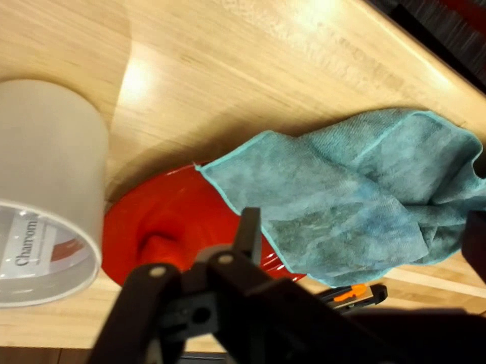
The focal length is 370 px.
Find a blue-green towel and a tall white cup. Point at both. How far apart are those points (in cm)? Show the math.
Blue-green towel: at (345, 202), depth ≈ 35.7 cm
Tall white cup: at (36, 147), depth ≈ 20.3 cm
Difference across the image ≈ 19.3 cm
Depth difference = 35.7 − 20.3 = 15.4 cm
Straight-line distance = √(difference across the image² + depth difference²) = √(19.3² + 15.4²) = 24.7 cm
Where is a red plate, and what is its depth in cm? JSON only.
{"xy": [210, 202], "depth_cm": 37.0}
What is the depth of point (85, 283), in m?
0.22
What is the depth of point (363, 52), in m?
0.29
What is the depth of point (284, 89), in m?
0.30
